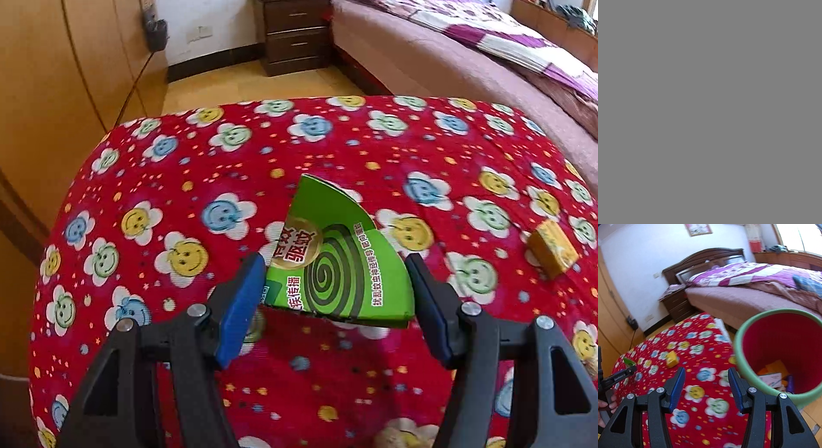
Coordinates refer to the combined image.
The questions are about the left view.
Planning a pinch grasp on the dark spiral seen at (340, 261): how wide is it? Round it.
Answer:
1 in, roughly.
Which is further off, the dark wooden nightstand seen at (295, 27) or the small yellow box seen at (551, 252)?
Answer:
That's the dark wooden nightstand.
